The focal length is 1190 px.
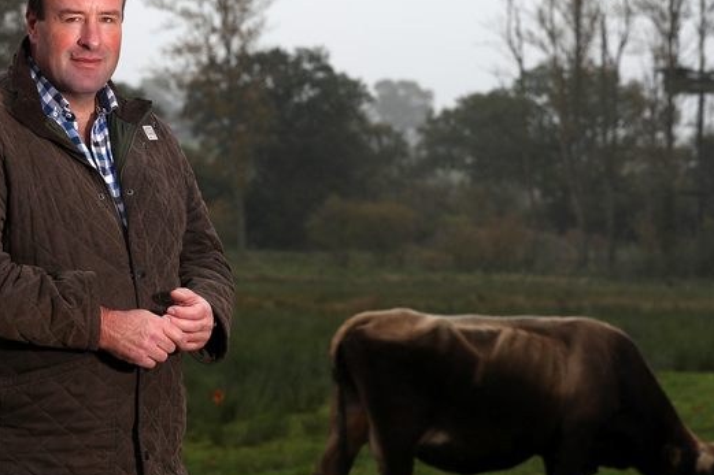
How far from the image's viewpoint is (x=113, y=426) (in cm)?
268

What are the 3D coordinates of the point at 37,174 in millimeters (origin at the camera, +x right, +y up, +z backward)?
(-729, 144, -2671)

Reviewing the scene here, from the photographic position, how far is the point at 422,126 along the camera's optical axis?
214 ft

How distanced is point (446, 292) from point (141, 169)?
24.8m

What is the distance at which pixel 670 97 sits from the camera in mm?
41515

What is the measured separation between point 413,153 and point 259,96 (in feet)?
84.8

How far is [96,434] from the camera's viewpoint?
8.70ft

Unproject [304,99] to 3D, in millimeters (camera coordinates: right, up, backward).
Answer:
(-2244, 5906, -50922)

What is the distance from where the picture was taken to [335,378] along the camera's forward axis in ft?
24.7

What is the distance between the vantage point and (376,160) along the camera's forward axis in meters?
54.0

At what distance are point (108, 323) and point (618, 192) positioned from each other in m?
47.9

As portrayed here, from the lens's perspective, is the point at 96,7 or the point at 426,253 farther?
the point at 426,253

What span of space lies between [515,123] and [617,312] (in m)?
34.9

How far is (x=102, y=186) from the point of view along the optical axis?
277 centimetres

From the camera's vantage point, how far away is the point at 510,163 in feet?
190

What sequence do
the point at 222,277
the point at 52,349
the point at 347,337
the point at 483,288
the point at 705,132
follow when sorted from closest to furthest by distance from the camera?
the point at 52,349, the point at 222,277, the point at 347,337, the point at 483,288, the point at 705,132

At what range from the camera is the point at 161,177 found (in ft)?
9.62

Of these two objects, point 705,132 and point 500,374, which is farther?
point 705,132

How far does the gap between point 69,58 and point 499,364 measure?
5.06 m

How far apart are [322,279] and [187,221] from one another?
30.5 metres

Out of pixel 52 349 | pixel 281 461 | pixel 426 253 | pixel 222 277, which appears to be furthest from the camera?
pixel 426 253

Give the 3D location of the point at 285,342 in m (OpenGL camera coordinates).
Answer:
(-1.05, -1.56, -17.46)

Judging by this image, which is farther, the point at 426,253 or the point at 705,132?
the point at 705,132
